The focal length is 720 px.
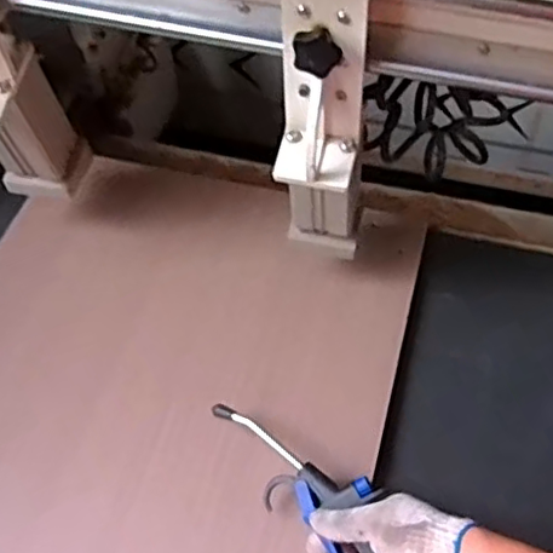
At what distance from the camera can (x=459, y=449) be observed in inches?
28.88

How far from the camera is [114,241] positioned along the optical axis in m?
0.87

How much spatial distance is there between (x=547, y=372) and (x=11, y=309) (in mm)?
587

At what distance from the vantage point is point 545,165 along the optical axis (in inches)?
63.55

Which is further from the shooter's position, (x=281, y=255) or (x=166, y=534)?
(x=281, y=255)

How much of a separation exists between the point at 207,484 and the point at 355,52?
0.41m

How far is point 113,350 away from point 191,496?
19.3 cm

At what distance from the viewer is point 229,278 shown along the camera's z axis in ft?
2.70

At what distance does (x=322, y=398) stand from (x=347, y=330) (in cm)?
8.7

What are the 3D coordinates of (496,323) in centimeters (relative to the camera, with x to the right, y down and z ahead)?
(25.3, 5.4, 80.2)

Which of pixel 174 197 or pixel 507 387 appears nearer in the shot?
pixel 507 387

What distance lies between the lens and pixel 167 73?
1689mm

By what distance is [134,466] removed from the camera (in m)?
0.70

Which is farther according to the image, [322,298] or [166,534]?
[322,298]

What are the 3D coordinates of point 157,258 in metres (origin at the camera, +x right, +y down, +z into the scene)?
(-0.134, -0.018, 0.859)

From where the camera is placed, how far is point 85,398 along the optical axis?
75.0 cm

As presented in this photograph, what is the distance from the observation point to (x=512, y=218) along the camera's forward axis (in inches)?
48.43

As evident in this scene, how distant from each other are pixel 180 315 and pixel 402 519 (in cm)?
35.5

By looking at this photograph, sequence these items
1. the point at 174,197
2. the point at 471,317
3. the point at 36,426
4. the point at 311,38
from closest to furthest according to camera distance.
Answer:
the point at 311,38 < the point at 36,426 < the point at 471,317 < the point at 174,197

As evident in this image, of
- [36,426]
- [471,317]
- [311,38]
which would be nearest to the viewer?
[311,38]

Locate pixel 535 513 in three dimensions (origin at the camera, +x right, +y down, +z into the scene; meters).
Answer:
(0.261, 0.240, 0.681)

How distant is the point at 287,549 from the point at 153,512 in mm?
132

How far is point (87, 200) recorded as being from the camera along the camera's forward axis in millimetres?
897
